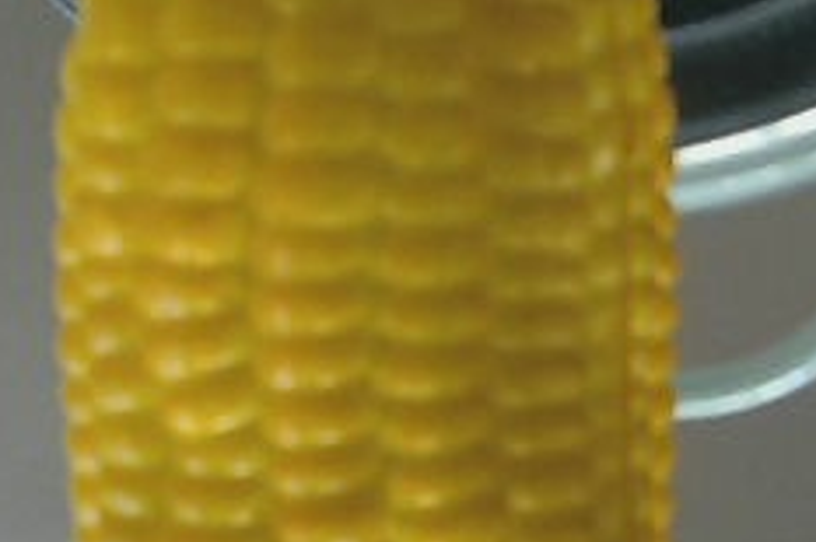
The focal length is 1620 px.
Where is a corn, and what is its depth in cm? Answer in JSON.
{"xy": [369, 267], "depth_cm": 12.1}
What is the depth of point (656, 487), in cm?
13.3
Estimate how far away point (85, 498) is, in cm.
13.2
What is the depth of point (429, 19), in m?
0.122
